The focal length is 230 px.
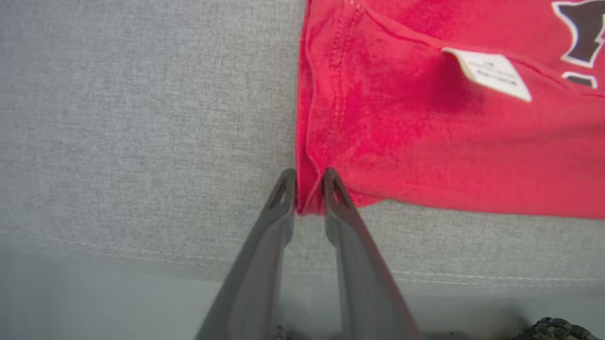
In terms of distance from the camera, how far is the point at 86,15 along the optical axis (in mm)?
123

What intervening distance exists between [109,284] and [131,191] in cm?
6.4

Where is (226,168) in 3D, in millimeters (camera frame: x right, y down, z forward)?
(-40, 3, 121)

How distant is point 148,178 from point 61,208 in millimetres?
57

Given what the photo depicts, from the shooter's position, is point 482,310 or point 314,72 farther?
point 482,310

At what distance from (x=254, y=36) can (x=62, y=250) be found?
172 mm

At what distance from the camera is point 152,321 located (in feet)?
0.442

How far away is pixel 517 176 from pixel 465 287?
0.229 ft

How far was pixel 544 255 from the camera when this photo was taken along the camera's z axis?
12.6cm

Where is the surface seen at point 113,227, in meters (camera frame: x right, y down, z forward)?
(-0.107, 0.037, 0.127)

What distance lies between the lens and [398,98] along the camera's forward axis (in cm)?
11.7

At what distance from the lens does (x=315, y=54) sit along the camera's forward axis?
0.113m

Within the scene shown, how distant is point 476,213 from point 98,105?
0.696ft

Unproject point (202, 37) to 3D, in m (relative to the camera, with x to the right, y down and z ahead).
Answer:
(-0.053, -0.066, 0.121)

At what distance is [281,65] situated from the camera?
120mm

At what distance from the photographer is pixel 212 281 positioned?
0.134 m

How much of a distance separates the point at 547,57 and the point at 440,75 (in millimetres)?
63

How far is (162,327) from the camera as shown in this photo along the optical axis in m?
0.135

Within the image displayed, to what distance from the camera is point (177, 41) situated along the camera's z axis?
12.1cm
